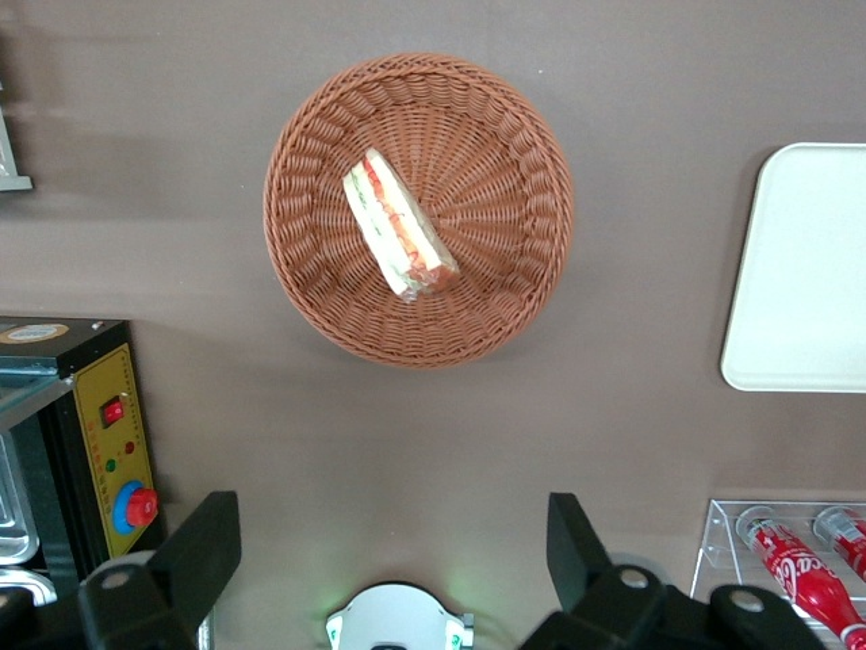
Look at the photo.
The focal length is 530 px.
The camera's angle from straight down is 18°.
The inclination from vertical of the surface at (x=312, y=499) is 90°.
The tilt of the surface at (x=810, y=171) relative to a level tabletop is 1°.
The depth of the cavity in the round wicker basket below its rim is 4.9 centimeters.
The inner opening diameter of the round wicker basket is 27.4 centimeters.
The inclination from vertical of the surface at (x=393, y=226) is 48°.
